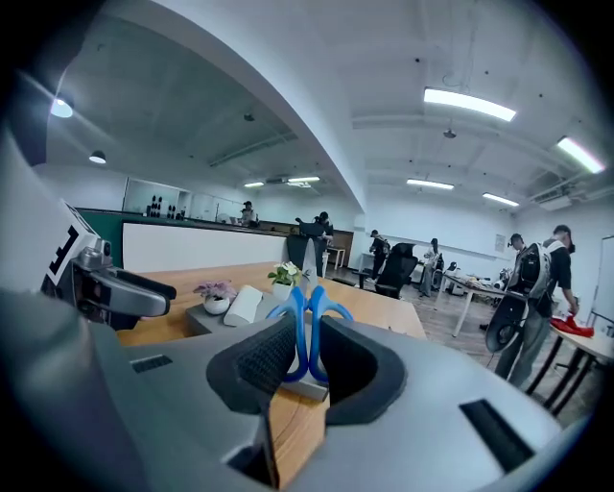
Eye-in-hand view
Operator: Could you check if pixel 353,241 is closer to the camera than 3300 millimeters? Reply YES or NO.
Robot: NO.
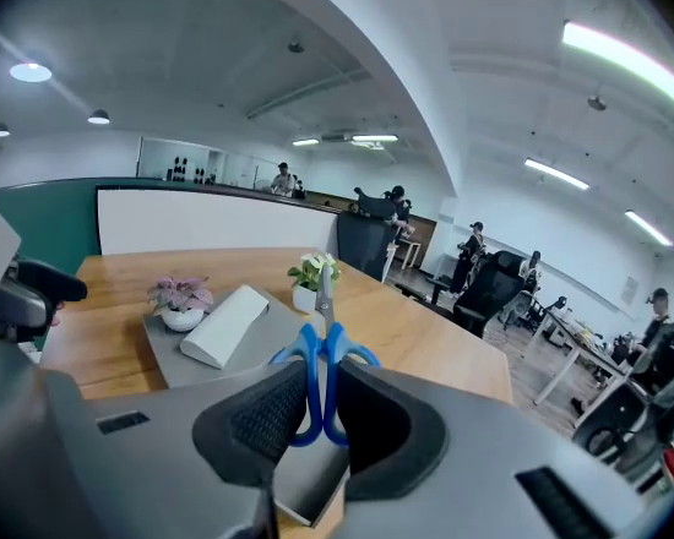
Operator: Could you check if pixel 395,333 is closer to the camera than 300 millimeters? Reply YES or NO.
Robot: NO.
